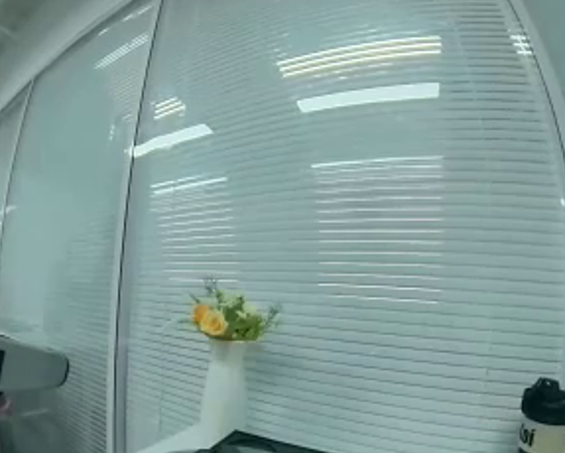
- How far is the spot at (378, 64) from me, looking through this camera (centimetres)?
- 69.2 centimetres, roughly.
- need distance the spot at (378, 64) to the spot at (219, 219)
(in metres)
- I'd say 0.530 metres.
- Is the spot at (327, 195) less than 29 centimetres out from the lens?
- no
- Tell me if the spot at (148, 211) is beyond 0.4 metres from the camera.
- yes
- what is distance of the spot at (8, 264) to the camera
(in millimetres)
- Approximately 1127 millimetres.
